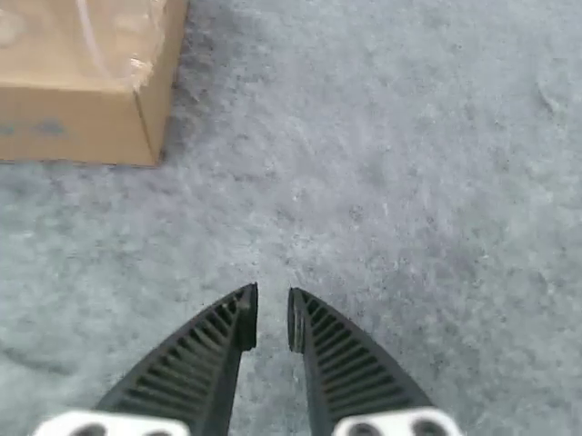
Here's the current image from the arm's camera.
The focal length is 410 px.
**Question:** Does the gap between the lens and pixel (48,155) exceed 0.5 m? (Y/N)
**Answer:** N.

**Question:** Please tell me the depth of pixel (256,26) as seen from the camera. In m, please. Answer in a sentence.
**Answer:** It's about 0.247 m away.

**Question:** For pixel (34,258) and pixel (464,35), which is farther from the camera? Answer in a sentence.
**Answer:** Pixel (464,35) is the farther one.

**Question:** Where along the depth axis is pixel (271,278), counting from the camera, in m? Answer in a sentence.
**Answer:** It's 0.185 m away.

